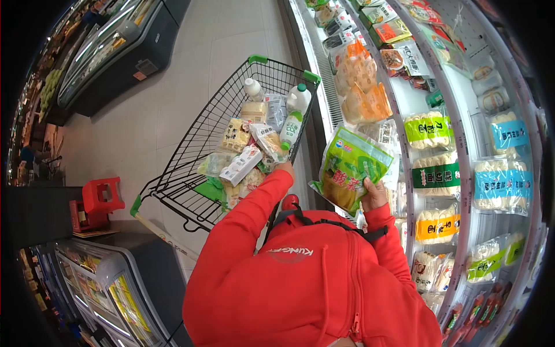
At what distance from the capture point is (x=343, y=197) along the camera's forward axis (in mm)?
451

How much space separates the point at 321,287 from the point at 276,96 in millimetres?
901

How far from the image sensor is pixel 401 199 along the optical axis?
76.7cm

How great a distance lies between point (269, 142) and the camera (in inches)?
32.16

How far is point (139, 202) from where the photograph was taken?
1.641 feet

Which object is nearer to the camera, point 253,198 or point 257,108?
point 253,198

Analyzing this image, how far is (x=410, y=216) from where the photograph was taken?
593mm

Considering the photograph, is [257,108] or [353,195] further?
[257,108]

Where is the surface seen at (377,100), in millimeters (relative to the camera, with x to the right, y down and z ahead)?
(486, -406, 734)

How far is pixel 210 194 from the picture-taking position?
0.71 meters

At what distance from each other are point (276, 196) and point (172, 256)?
86.6cm

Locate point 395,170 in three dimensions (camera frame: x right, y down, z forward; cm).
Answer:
(59.3, -5.9, 78.7)

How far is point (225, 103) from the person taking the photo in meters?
0.75

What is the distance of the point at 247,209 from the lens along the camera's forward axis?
435 millimetres

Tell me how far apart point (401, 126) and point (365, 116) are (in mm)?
218

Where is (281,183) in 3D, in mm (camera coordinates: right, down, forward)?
(3, 6, 525)

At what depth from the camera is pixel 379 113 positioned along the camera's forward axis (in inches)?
29.02

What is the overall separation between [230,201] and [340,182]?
459 millimetres

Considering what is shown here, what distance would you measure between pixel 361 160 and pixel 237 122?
63.8 centimetres

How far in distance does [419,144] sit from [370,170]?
334 millimetres
